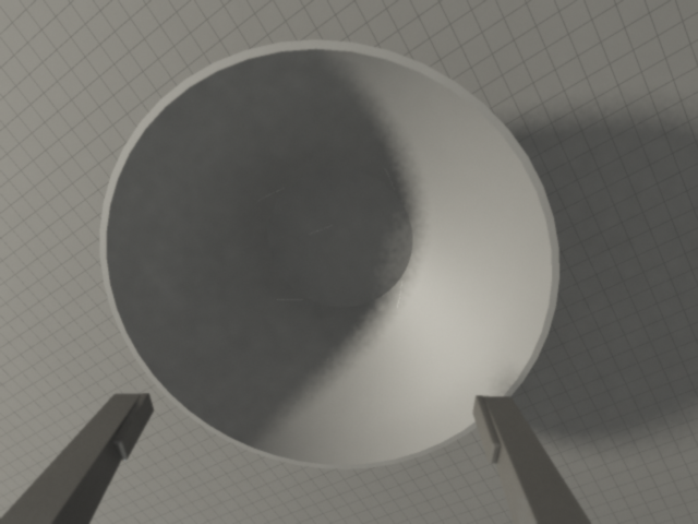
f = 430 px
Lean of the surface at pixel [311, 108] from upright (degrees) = 37°
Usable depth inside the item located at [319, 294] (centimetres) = 6 cm
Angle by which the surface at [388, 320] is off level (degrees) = 47°
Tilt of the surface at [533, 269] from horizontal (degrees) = 66°
